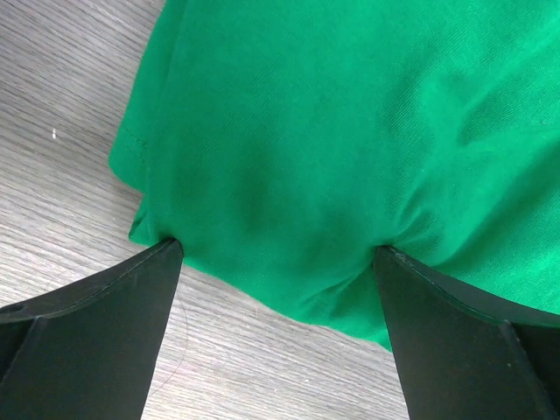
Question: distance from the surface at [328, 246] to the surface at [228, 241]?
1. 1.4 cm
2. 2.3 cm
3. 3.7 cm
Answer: 3

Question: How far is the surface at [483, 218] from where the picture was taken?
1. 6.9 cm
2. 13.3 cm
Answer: 2

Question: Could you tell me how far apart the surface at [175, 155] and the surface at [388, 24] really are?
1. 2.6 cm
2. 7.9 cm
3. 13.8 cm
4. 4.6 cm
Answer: 2

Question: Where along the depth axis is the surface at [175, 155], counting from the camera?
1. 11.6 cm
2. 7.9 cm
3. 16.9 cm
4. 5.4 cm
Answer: 1

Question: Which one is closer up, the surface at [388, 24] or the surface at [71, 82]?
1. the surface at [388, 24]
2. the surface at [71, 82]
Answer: 1

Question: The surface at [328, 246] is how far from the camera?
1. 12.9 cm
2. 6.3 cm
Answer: 1

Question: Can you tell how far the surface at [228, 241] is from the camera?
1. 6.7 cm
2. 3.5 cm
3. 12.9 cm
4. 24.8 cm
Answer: 3

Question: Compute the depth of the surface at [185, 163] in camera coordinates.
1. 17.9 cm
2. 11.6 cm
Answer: 2

